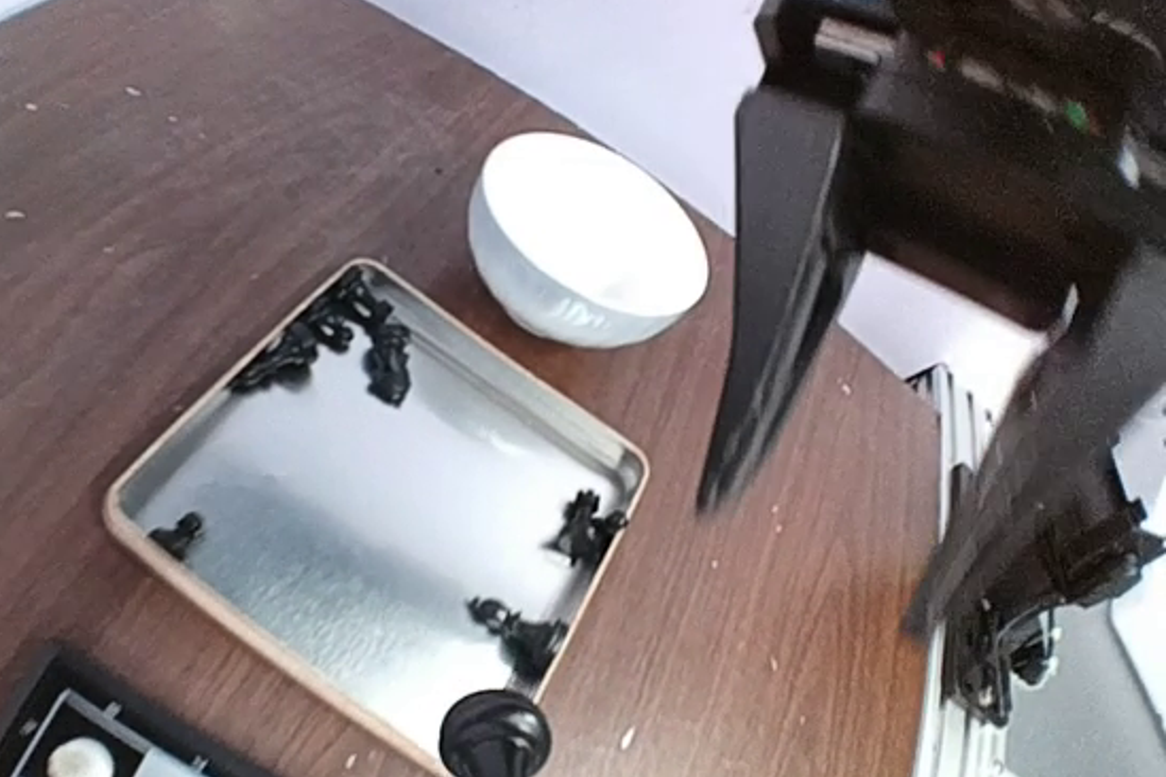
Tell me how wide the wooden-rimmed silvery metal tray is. 16.9 cm.
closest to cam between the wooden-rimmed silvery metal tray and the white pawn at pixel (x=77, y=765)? The white pawn.
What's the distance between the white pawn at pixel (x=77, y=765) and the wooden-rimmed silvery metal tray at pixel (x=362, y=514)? 14.2 cm.
